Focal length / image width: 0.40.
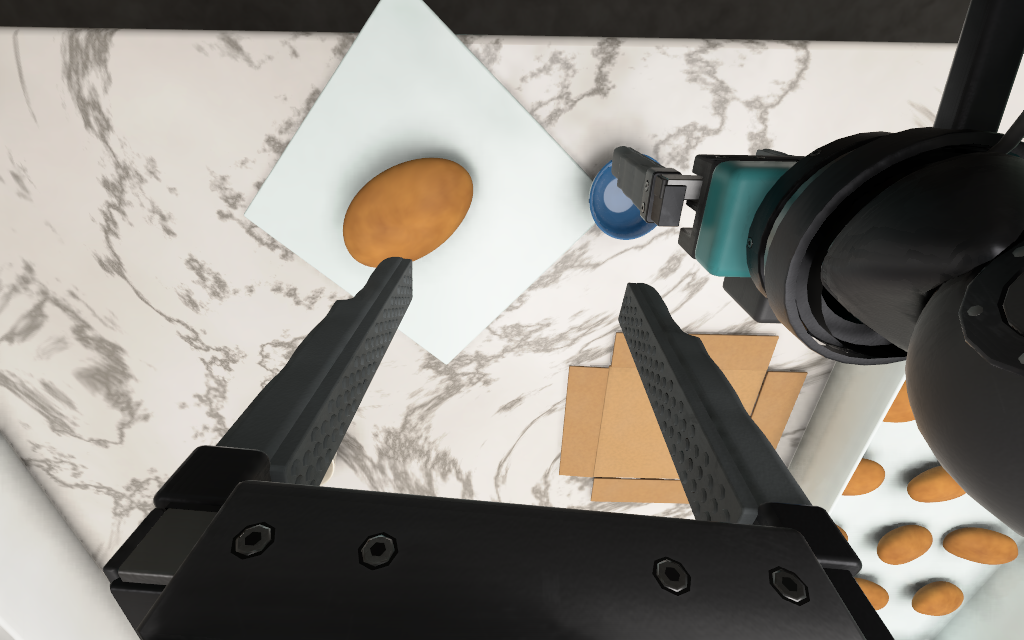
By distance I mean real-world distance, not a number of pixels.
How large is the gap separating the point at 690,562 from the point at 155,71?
1.840ft

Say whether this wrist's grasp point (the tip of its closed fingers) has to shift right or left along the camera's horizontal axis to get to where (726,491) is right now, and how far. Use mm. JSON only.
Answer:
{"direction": "right", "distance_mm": 39}

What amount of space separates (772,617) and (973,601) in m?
1.15

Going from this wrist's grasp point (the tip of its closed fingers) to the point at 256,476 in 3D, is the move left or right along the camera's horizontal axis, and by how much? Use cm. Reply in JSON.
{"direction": "left", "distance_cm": 4.5}

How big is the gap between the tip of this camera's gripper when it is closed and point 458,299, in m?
0.34

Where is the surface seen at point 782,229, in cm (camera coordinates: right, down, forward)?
(8.0, -2.7, 12.8)

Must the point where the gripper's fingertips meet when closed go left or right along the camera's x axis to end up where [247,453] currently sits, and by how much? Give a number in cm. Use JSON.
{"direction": "left", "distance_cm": 4.7}

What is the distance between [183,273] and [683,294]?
22.77 inches

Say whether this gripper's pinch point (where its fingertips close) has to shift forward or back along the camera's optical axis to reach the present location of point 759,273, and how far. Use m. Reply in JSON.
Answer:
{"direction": "back", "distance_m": 0.018}

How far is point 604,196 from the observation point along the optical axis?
1.442ft

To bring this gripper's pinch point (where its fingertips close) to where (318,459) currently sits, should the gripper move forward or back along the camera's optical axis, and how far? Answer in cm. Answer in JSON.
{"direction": "back", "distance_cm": 7.8}

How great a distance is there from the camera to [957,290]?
0.08m

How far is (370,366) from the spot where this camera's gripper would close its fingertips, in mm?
68

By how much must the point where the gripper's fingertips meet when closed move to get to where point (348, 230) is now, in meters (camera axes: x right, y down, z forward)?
(-0.161, -0.075, 0.253)

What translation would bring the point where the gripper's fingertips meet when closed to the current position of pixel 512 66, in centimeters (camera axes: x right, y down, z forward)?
(-0.2, -22.0, 22.9)

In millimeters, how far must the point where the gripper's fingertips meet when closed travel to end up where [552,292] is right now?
341

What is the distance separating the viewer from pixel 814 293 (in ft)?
0.41

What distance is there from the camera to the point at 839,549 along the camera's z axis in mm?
71

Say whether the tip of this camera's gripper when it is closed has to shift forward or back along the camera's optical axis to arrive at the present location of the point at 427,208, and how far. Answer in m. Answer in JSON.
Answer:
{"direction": "forward", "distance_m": 0.238}

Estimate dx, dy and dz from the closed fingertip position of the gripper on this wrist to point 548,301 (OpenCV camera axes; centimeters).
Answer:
(4.0, -1.0, 34.3)
